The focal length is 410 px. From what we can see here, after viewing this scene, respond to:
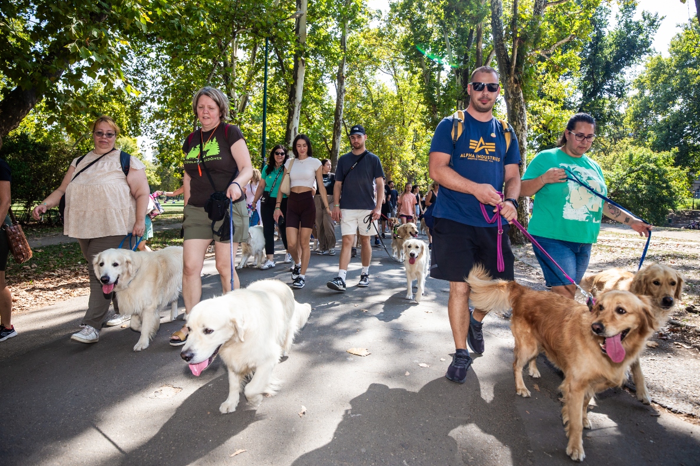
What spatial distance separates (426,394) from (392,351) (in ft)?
3.10

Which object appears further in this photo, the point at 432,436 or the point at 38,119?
the point at 38,119

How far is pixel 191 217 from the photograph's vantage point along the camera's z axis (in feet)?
13.2

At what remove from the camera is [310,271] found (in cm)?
835

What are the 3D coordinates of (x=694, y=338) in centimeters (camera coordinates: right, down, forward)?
(376, 115, 449)

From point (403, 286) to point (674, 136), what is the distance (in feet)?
131

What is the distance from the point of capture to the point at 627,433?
2748 millimetres

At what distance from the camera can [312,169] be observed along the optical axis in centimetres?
704

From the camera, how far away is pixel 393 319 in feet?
17.4

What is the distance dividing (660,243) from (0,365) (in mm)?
17609

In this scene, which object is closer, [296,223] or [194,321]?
[194,321]

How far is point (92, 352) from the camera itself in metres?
4.10

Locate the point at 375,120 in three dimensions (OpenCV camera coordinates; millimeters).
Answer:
(2287, -10049, 36695)

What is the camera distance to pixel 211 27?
489 inches

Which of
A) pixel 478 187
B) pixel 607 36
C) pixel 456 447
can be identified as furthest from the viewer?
pixel 607 36

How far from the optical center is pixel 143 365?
12.3ft

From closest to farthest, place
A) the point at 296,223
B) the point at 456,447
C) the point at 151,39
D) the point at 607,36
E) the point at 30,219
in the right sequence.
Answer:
the point at 456,447
the point at 296,223
the point at 151,39
the point at 30,219
the point at 607,36

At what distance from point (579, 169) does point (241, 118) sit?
15581 mm

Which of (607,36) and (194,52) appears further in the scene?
(607,36)

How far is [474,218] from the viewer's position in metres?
3.50

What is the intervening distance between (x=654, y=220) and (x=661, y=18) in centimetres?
1759

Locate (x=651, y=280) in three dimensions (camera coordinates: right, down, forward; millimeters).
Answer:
(2716, 433, 3702)

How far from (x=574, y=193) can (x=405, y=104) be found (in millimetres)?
36736
